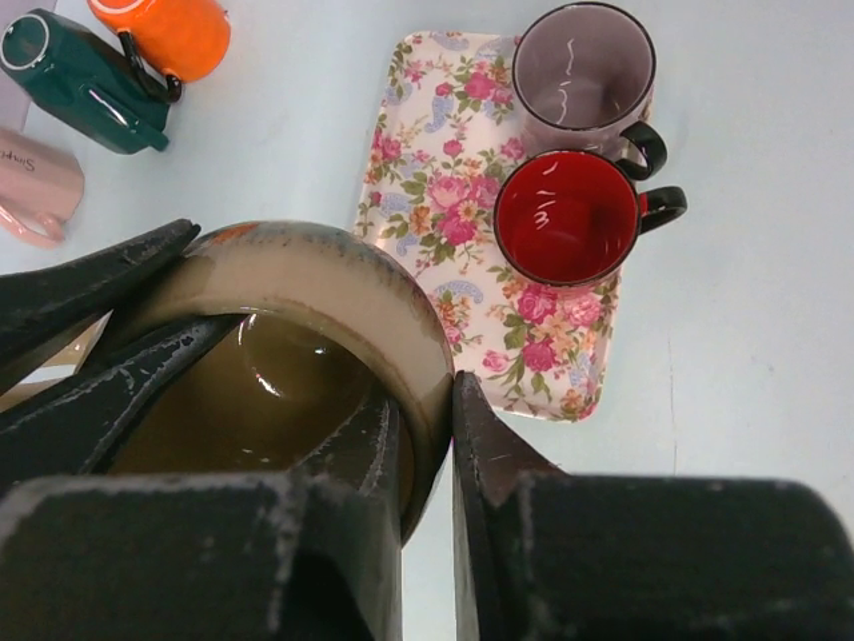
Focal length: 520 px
the floral tray at pixel (446, 147) distance from viewpoint: 434 millimeters.
the red mug at pixel (570, 212) width, estimated: 89 millimeters.
the red mug at pixel (570, 212) z distance from camera: 388 millimeters.
measured distance the red mug at pixel (570, 212) to the floral tray at pixel (446, 147): 121 millimeters.
